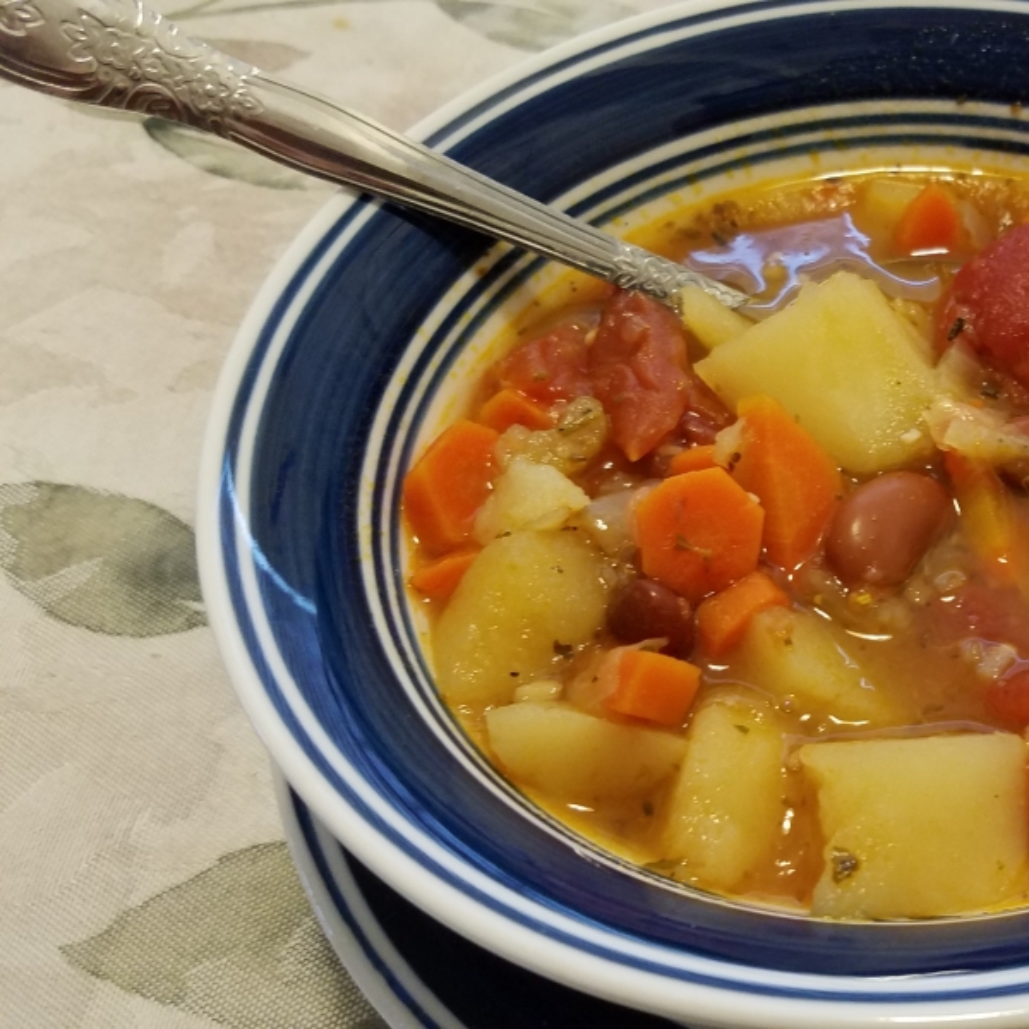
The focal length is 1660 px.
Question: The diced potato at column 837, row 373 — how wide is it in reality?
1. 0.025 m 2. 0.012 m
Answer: 1

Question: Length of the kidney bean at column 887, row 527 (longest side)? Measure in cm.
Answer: 1.7 cm

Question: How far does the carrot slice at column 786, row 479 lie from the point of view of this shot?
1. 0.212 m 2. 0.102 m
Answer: 1

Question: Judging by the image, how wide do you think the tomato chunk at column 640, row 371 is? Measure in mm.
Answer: 13 mm

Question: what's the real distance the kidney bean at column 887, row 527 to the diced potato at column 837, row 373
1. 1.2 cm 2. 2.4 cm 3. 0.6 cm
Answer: 2

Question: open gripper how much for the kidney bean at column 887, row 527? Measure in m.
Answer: 0.012 m

